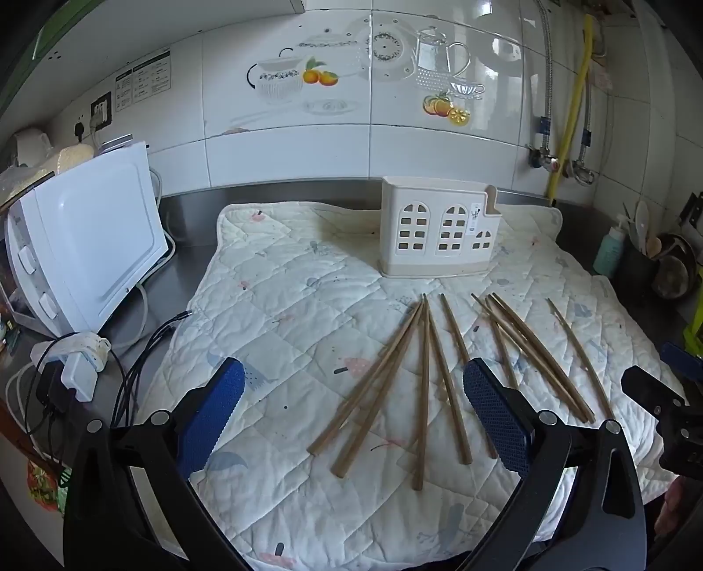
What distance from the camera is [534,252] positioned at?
1.658 ft

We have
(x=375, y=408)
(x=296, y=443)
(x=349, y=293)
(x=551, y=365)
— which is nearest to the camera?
(x=296, y=443)

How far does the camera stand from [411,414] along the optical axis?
0.735ft

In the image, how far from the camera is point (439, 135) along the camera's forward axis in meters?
0.458

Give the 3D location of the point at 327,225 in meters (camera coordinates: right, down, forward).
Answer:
(-0.051, -0.113, 0.514)

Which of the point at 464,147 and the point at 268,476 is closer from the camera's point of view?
the point at 268,476

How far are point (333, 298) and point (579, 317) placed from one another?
1.301ft

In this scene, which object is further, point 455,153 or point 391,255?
point 455,153

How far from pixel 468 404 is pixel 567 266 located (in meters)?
0.449

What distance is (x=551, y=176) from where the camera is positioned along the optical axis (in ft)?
1.611

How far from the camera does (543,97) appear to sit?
0.385 meters

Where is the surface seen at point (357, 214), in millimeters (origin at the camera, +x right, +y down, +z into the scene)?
(6, -130, 497)

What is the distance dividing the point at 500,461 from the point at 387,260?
1.018 ft

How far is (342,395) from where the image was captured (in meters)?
0.241

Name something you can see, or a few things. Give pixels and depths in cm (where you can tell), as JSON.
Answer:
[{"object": "white quilted mat", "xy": [285, 307], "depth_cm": 34.8}, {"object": "cream utensil holder", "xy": [439, 234], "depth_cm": 37.6}, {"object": "white appliance", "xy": [92, 246]}]

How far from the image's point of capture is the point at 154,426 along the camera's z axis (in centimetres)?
5.6

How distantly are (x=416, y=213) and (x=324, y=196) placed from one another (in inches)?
8.41

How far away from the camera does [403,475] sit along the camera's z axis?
17.5cm
